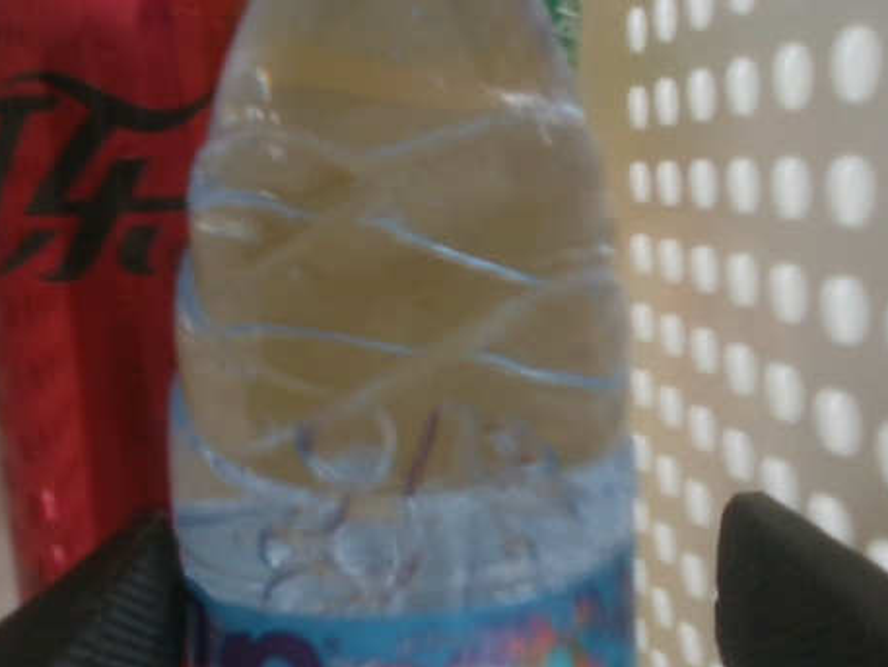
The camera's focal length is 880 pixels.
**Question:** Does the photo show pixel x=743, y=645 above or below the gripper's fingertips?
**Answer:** below

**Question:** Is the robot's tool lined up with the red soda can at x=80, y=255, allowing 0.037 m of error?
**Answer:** no

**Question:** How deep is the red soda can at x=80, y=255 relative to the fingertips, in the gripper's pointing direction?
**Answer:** 0.032 m

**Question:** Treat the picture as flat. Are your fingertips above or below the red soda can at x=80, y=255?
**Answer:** below

